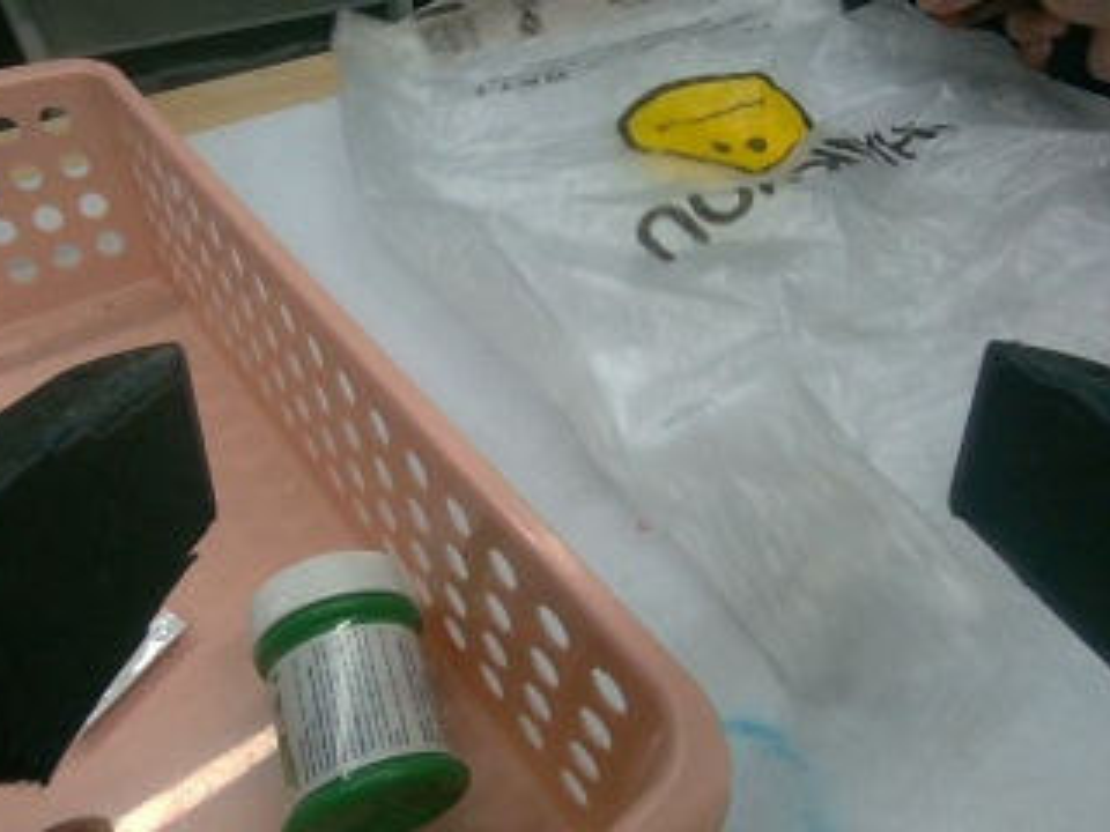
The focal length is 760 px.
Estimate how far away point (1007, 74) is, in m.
0.451
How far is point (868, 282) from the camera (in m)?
0.324
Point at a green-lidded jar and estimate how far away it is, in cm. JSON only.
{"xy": [355, 712], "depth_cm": 15.3}
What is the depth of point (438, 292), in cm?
30.5
